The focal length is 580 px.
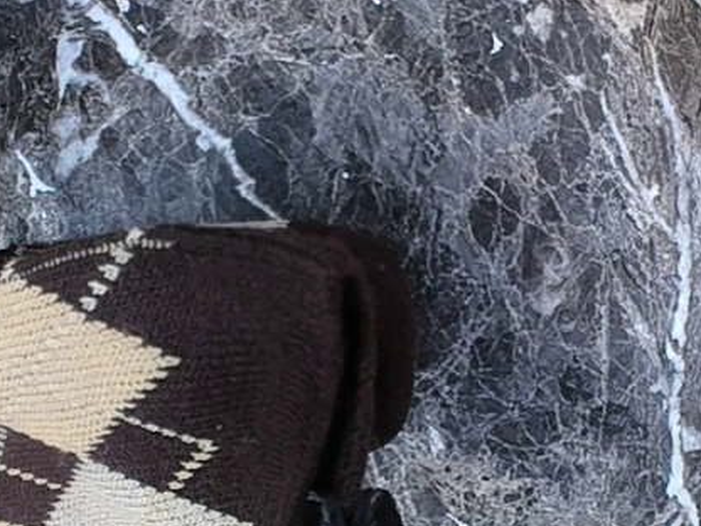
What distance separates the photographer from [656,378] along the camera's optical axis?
0.16 meters

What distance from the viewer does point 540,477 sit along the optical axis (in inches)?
6.45

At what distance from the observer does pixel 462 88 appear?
0.500ft

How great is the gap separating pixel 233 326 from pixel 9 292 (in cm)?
3.8

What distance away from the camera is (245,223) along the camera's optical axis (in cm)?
15.0

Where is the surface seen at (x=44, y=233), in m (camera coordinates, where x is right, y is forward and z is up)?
(-0.089, 0.153, 0.010)

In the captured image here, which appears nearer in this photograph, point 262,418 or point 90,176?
point 262,418

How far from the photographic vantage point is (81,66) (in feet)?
0.49

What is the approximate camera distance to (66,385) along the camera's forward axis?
0.269 ft

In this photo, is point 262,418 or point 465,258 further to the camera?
point 465,258

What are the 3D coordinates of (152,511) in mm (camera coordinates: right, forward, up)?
(-37, 96, -46)

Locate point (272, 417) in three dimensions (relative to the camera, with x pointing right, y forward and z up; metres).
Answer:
(-0.012, 0.082, -0.023)

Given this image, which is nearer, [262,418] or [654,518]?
[262,418]

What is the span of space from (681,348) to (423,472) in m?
0.09

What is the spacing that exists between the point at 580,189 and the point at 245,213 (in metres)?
0.09

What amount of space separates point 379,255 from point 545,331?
0.175 feet

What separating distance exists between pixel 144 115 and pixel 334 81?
53mm

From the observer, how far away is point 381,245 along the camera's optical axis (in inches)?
6.06

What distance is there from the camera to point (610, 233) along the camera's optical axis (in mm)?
157

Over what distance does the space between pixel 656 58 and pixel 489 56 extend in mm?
54

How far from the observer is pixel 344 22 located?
150 millimetres
